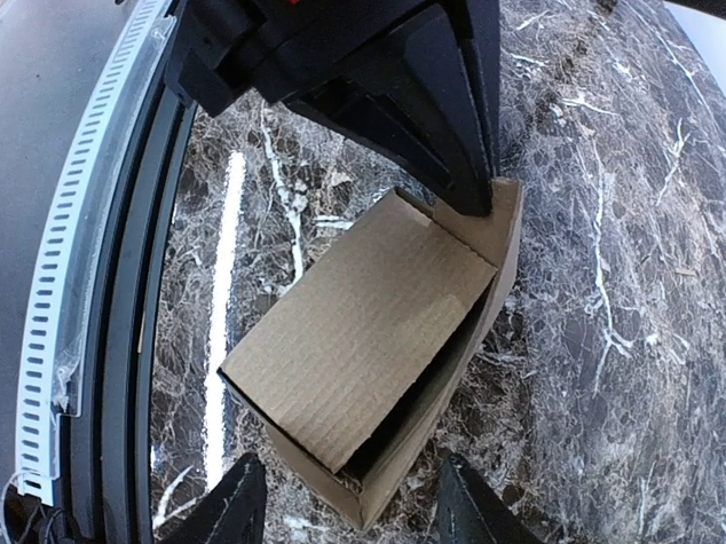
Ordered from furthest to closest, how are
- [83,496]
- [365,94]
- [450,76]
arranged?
[83,496] > [365,94] > [450,76]

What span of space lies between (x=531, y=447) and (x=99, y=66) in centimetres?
52.7

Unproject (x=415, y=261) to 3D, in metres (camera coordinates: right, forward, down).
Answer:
(0.020, 0.153, -0.004)

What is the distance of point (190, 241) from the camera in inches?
10.33

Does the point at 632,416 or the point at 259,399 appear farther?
the point at 632,416

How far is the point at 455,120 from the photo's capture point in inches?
3.73

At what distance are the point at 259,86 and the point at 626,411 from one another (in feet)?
1.028

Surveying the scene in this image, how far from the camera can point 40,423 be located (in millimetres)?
208

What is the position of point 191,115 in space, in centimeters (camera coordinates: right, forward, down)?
(-14.7, 29.9, -13.6)

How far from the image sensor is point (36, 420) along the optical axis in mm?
208

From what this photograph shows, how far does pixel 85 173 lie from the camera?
27.3cm

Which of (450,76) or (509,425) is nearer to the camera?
(450,76)

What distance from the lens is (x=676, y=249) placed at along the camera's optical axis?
0.937ft

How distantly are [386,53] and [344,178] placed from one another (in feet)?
0.702

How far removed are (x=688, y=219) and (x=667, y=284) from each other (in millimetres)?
90

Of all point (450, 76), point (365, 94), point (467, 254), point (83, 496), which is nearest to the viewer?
point (450, 76)

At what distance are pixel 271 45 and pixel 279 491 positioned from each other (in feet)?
0.780

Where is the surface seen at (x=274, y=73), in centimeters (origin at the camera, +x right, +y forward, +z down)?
(-1.7, 6.8, -3.8)

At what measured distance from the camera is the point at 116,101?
0.298 meters

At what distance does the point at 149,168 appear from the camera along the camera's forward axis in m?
0.280

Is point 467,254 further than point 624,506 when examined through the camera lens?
No

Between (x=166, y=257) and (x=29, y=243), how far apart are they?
0.145 m

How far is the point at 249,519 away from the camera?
75 millimetres
